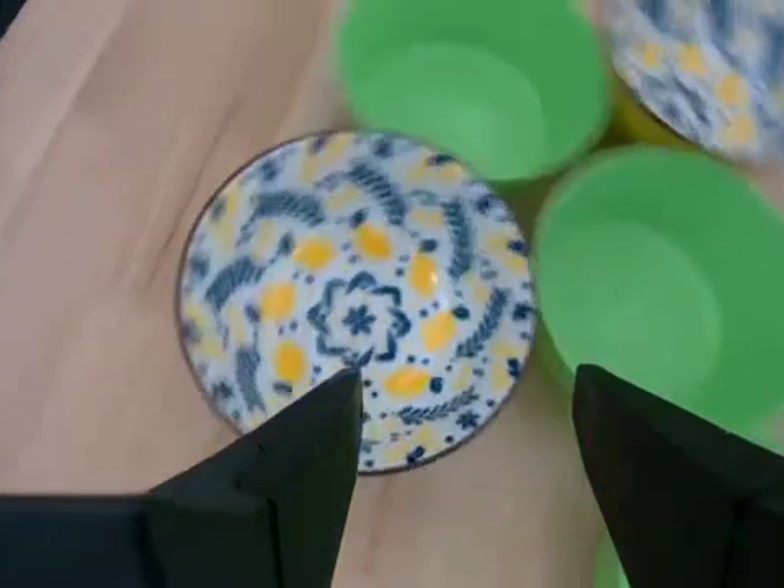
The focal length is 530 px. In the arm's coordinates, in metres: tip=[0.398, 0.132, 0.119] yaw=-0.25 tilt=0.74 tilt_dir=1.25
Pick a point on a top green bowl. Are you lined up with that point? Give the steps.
Top green bowl: at (472, 74)
Spot straight below the gripper: (420, 446)
Offset right in the picture ~ 0.028 m
Offset up in the picture ~ 0.187 m
Picture right, in the arm's axes = (cos(yaw), sin(yaw)) = (cos(-0.25), sin(-0.25)) = (0.969, -0.247)
Picture up, in the arm's axes = (-sin(yaw), cos(yaw)) = (0.247, 0.969)
Move = offset right * picture right + offset up * picture up = 0.028 * (0.969, -0.247) + 0.187 * (0.247, 0.969) = (0.073, 0.174) m
New position = tip + move = (0.398, 0.132) + (0.073, 0.174) = (0.471, 0.306) m
Length of the move = sqrt(0.073**2 + 0.174**2) = 0.189 m
Lined up (within 0.02 m)? 0.189 >= 0.02, so no
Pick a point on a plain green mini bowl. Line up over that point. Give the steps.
Plain green mini bowl: at (677, 285)
Spot straight below the gripper: (420, 446)
Offset right in the picture ~ 0.122 m
Offset up in the picture ~ 0.073 m
Picture right, in the arm's axes = (cos(yaw), sin(yaw)) = (cos(-0.25), sin(-0.25)) = (0.969, -0.247)
Picture up, in the arm's axes = (-sin(yaw), cos(yaw)) = (0.247, 0.969)
Move = offset right * picture right + offset up * picture up = 0.122 * (0.969, -0.247) + 0.073 * (0.247, 0.969) = (0.136, 0.041) m
New position = tip + move = (0.398, 0.132) + (0.136, 0.041) = (0.534, 0.173) m
Length of the move = sqrt(0.136**2 + 0.041**2) = 0.142 m
Lined up to begin with (within 0.02 m)? 0.142 >= 0.02, so no
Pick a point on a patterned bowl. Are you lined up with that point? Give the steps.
Patterned bowl: at (739, 67)
Spot straight below the gripper: (420, 446)
Offset right in the picture ~ 0.165 m
Offset up in the picture ~ 0.189 m
Picture right, in the arm's axes = (cos(yaw), sin(yaw)) = (cos(-0.25), sin(-0.25)) = (0.969, -0.247)
Picture up, in the arm's axes = (-sin(yaw), cos(yaw)) = (0.247, 0.969)
Move = offset right * picture right + offset up * picture up = 0.165 * (0.969, -0.247) + 0.189 * (0.247, 0.969) = (0.207, 0.142) m
New position = tip + move = (0.398, 0.132) + (0.207, 0.142) = (0.605, 0.274) m
Length of the move = sqrt(0.207**2 + 0.142**2) = 0.251 m
Lined up (within 0.02 m)? 0.251 >= 0.02, so no
